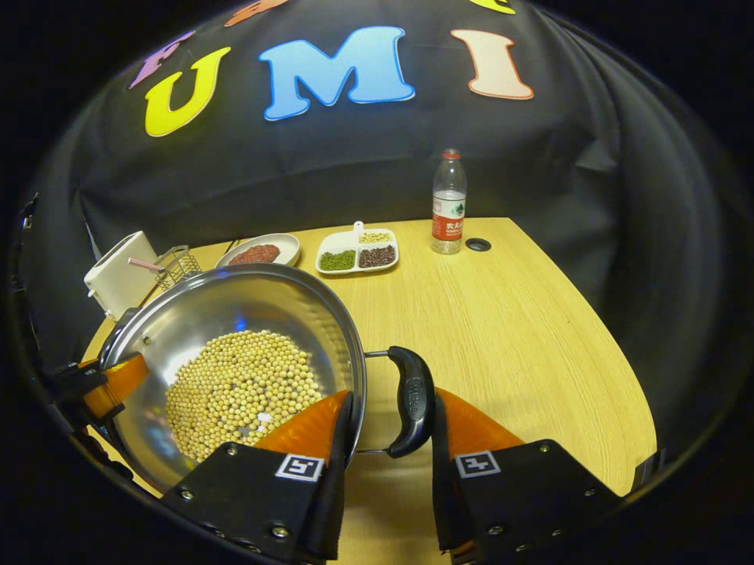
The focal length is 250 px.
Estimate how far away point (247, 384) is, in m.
0.186
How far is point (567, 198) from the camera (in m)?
0.497
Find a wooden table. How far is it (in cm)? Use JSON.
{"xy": [523, 329], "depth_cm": 30.8}
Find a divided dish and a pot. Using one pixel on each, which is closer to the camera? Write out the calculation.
Divided dish: pixel (356, 251), depth: about 49.2 cm
Pot: pixel (225, 314), depth: about 22.8 cm
Depths: 22.8 < 49.2
Closer to the camera: pot
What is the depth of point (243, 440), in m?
0.145
